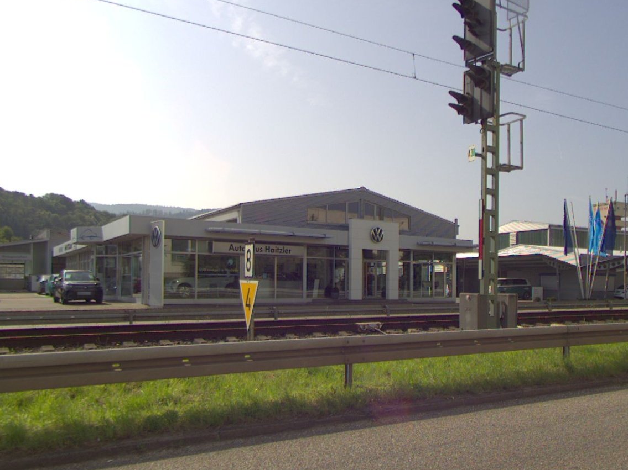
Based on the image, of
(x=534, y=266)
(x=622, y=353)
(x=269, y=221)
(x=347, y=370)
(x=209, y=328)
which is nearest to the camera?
(x=347, y=370)

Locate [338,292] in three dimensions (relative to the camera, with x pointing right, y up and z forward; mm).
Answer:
(1441, -3285, 32023)

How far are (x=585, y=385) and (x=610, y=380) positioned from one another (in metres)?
0.57

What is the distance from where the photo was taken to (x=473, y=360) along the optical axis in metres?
7.71

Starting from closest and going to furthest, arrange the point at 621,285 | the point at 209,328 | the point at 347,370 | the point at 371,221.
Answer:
the point at 347,370, the point at 209,328, the point at 371,221, the point at 621,285

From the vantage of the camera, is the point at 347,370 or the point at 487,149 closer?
the point at 347,370

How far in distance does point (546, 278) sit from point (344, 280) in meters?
25.2

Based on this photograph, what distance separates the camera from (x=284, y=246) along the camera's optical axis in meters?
30.2

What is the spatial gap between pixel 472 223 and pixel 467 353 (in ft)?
10.2

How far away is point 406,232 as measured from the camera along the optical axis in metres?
33.9

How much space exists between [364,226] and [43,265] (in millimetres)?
38857

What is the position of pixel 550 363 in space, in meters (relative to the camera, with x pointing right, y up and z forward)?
(3.38, -1.76, 7.66)

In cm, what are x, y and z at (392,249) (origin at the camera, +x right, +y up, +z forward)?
(468, -89, 3274)

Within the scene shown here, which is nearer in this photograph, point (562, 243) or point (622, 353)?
point (622, 353)

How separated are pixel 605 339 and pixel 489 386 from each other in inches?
181

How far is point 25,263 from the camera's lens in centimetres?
6809

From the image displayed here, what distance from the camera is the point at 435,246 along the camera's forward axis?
118 feet

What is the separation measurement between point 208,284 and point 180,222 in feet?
12.8

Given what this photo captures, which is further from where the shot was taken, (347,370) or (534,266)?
(534,266)

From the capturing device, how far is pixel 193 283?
90.3ft

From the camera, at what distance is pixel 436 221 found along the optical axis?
3663cm

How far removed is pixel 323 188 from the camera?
32.1 m

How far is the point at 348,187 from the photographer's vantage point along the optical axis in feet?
109
